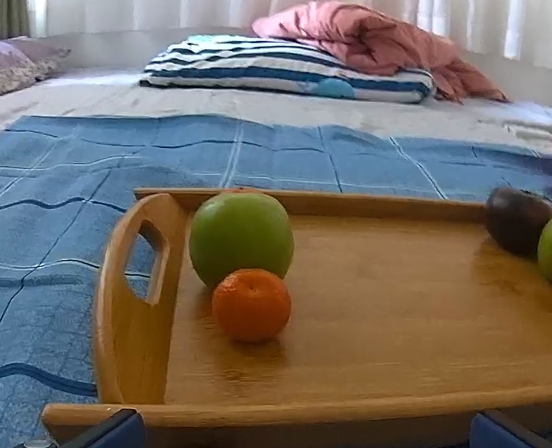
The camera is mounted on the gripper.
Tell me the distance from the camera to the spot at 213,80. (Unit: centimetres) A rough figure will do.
117 centimetres
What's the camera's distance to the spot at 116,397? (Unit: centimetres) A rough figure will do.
18 centimetres
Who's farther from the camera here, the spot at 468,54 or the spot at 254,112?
the spot at 468,54
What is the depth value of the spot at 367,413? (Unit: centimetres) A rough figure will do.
17 centimetres
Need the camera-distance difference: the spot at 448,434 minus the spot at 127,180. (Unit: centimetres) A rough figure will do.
-27 centimetres
